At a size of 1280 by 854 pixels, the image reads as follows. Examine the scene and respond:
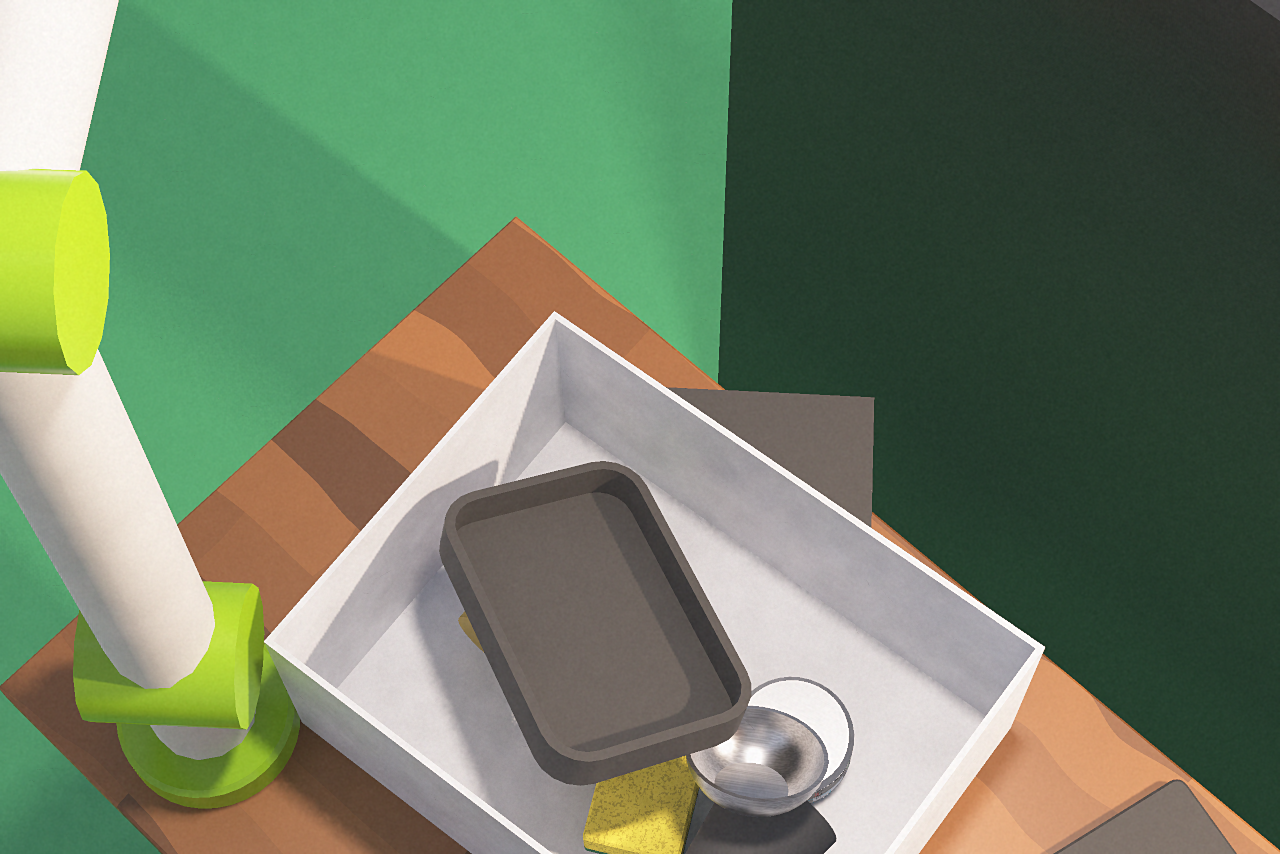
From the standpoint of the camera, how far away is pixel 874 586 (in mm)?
1598

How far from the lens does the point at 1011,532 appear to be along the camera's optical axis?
7.417 feet

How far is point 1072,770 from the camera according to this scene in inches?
64.47

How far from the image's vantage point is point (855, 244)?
6.767 feet

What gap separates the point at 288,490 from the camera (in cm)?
173.5

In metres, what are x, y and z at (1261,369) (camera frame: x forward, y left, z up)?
(1.716, -0.455, 0.042)

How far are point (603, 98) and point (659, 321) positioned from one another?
12.65 inches

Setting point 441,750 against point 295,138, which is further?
point 295,138

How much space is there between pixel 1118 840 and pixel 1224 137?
0.48 m

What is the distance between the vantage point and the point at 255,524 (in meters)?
1.72

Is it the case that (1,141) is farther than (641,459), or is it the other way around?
(641,459)

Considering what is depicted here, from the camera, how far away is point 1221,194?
159.3cm

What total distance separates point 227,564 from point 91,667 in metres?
0.24

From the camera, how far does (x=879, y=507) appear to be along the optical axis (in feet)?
8.10

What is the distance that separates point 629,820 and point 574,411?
0.31 meters

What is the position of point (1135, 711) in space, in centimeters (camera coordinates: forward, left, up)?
(235.2, -49.7, -28.5)

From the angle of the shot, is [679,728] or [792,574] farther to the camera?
[792,574]

